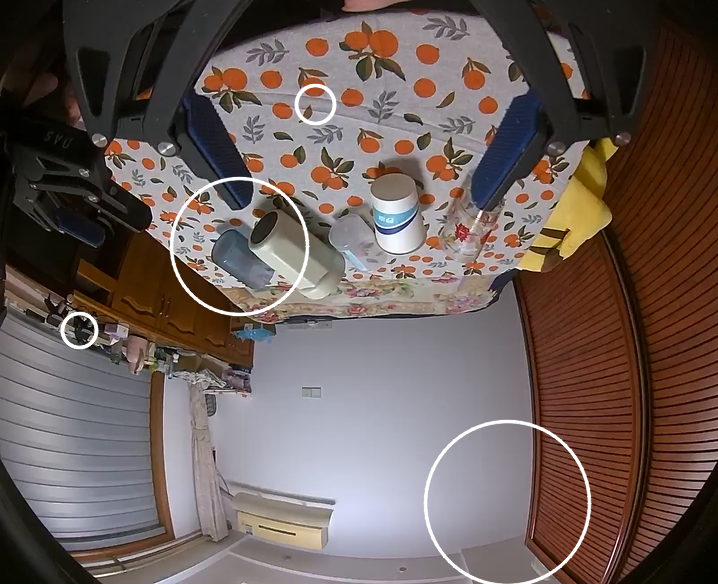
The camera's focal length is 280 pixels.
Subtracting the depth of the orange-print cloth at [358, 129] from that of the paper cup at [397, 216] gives 0.05 m.
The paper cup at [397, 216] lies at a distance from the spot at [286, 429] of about 2.34 m.
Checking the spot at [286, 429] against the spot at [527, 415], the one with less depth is the spot at [527, 415].
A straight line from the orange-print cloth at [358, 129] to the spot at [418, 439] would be 2.21 m long.
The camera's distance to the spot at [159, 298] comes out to 1.32 m.
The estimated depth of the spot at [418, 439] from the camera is 1.92 m.
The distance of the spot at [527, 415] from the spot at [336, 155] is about 2.41 m.
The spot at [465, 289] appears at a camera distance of 1.21 m.
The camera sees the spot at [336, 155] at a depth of 0.28 m.
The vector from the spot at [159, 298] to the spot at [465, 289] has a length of 1.69 m.
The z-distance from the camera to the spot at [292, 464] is 1.97 m.
